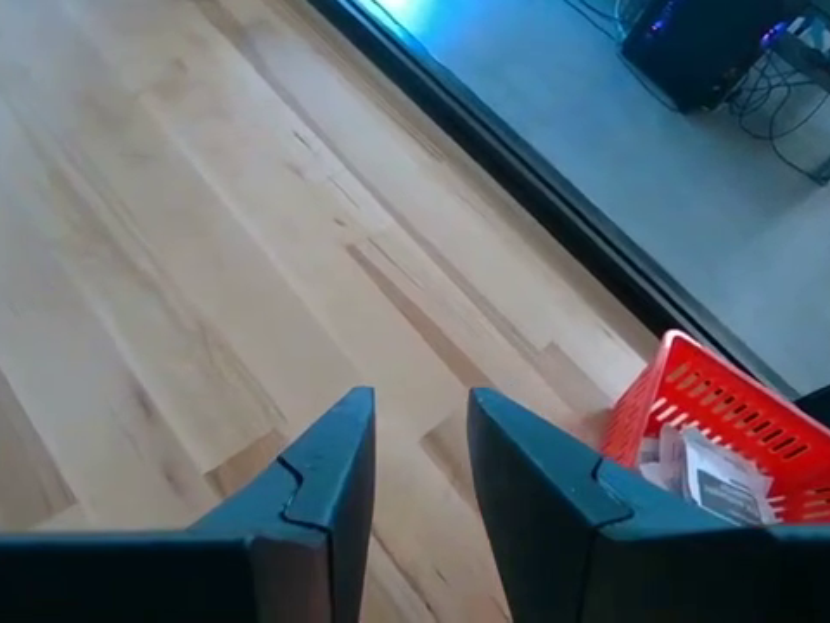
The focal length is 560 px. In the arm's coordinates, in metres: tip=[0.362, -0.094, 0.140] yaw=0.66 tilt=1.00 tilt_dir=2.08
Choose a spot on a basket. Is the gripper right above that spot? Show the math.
Basket: at (689, 391)
Going straight down, the gripper lands at: (319, 569)
Offset right in the picture ≈ 0.189 m
Offset up in the picture ≈ 0.090 m
Picture right, in the arm's axes = (cos(yaw), sin(yaw)) = (cos(0.66), sin(0.66)) = (0.790, 0.613)
Picture up, in the arm's axes = (-sin(yaw), cos(yaw)) = (-0.613, 0.790)
Move = offset right × picture right + offset up × picture up = 0.189 × (0.790, 0.613) + 0.090 × (-0.613, 0.790) = (0.094, 0.187) m
Goal = tip + move = (0.362, -0.094) + (0.094, 0.187) = (0.456, 0.093) m
Length of the move = √(0.094² + 0.187²) = 0.209 m
Lined up (within 0.02 m)? 0.209 ≥ 0.02, so no
